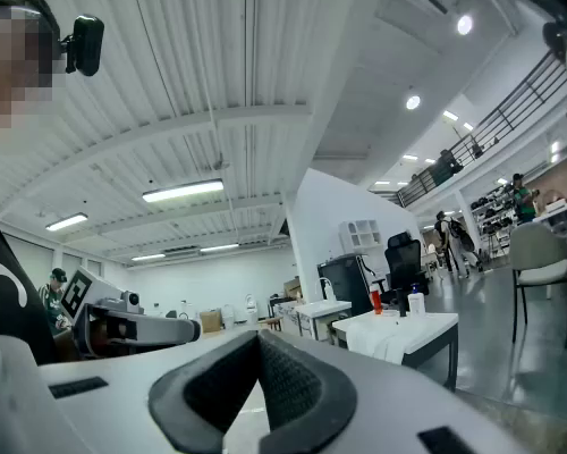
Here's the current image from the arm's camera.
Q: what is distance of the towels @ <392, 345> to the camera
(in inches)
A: 22.6 inches.
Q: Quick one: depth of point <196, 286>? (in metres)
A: 5.298 metres.
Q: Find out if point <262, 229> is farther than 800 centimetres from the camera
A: No.
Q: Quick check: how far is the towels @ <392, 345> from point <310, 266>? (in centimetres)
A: 208.8 centimetres.
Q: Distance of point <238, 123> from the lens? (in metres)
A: 1.590 metres.
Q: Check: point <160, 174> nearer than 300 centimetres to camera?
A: Yes.
